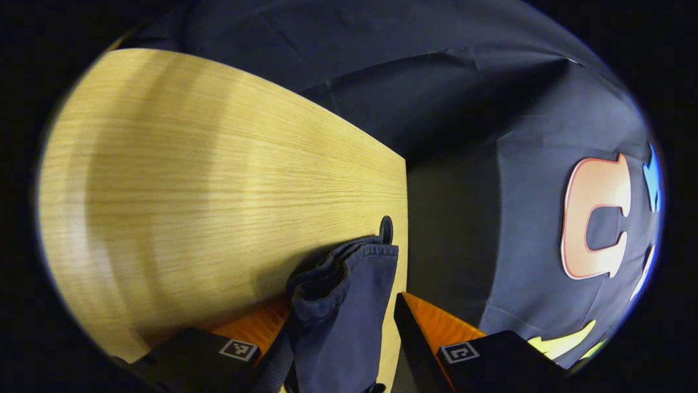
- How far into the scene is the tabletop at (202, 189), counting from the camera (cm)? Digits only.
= 8.9
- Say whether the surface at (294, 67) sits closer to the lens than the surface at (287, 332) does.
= no
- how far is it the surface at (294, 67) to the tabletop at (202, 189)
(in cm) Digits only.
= 39.9
